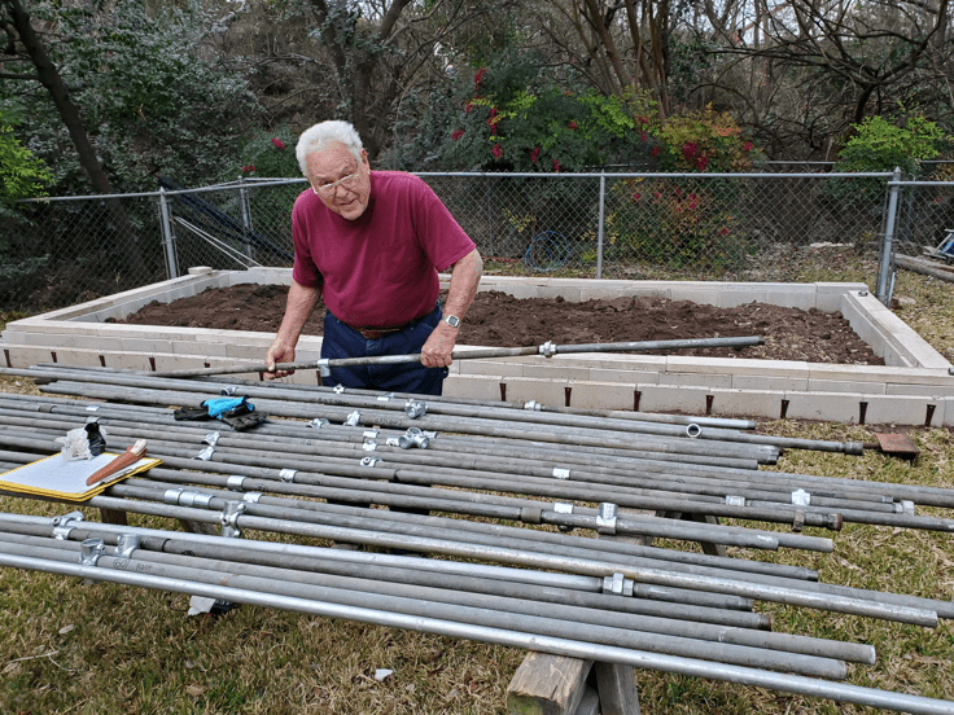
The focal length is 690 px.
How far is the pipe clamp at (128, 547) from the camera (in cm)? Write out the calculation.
Endpoints: (116, 546), (139, 546)
Real size ≈ 6.4 cm
Apparent size = 139 - 116 = 23 px
Distance from the camera = focal length · real size / apparent size = 690 · 6.4 / 23 = 192.0 cm
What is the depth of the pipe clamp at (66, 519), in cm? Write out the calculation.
Endpoints: (52, 523), (83, 514)
Real size ≈ 9.8 cm
Apparent size = √((83 - 52)² + (523 - 514)²) = 32 px
Distance from the camera = focal length · real size / apparent size = 690 · 9.8 / 32 = 211.3 cm
